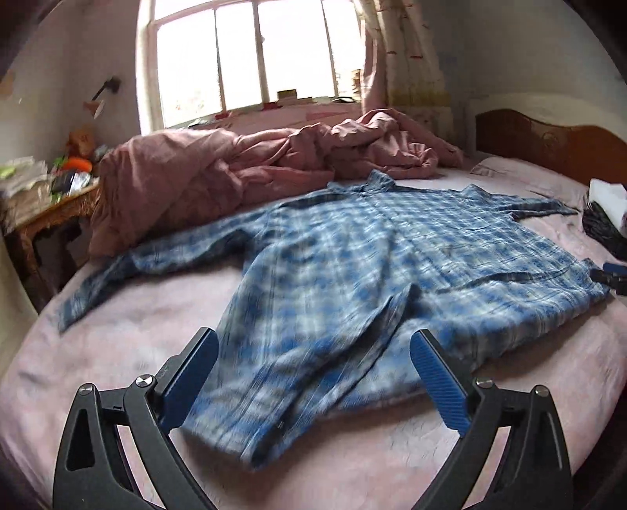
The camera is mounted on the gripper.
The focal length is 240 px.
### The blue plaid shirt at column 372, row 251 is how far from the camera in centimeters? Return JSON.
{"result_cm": 35}

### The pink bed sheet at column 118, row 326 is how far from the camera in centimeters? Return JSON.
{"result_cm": 24}

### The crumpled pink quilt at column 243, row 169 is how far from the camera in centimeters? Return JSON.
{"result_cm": 66}

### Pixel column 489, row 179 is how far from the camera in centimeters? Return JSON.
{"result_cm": 80}

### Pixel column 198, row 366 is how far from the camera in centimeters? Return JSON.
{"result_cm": 8}

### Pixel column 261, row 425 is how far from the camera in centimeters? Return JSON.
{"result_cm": 12}

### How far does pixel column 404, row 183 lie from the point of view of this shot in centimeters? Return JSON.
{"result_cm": 74}

